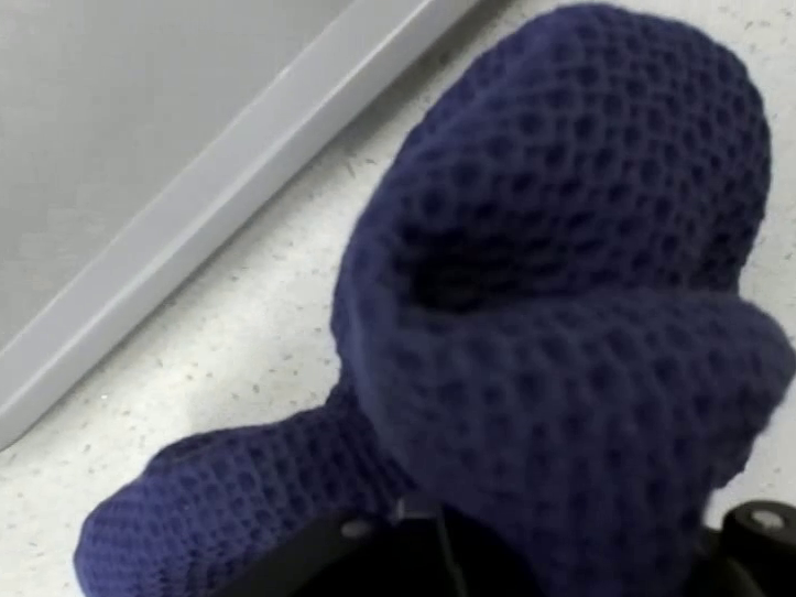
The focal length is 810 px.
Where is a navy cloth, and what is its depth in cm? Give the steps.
Pixel: (569, 371)
Edge pixels: (339, 271), (690, 565)
Apparent span = sqrt((690 - 339)^2 + (565 - 271)^2) = 458 px
Physical span ≈ 5.9 cm
Distance from the camera = focal length * physical span / apparent span = 810 * 5.9 / 458 = 10.4 cm
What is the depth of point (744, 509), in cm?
12.8
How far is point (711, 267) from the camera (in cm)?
12.3
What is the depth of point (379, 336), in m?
0.105
